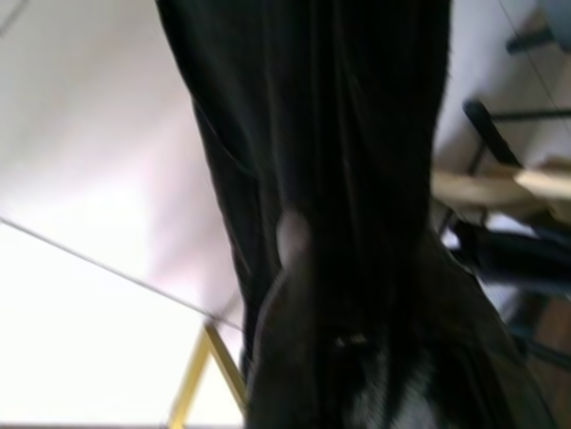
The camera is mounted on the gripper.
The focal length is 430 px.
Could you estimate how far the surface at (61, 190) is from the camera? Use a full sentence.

The estimated depth of the surface at (61, 190) from the camera is 688 mm.

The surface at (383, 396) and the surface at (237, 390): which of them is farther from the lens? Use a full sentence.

Of the surface at (383, 396) and the surface at (237, 390), the one with the larger depth is the surface at (237, 390).

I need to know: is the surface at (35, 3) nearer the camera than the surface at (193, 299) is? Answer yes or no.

Yes

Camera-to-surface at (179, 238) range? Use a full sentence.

The distance from the camera to the surface at (179, 238) comes out to 817 mm.

